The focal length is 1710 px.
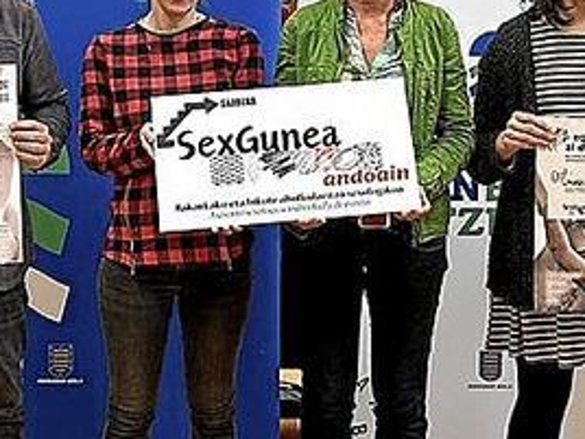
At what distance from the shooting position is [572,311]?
3.36m

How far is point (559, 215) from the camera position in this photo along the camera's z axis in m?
3.32

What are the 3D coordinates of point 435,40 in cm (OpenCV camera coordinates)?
(29, -36, 339)

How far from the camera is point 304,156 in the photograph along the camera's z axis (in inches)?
128

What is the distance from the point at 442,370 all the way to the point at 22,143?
146 cm

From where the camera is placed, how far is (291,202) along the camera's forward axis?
10.7 feet

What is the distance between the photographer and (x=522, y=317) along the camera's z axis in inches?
135

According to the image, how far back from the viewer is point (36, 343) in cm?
416

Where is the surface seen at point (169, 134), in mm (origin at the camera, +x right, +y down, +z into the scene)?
(-235, -163, 3255)

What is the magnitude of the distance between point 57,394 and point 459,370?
3.29ft

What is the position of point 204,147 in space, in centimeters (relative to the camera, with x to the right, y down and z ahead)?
(-17, -14, 326)

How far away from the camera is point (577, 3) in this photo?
10.9 ft

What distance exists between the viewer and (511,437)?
3524 mm

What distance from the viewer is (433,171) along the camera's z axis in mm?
3323
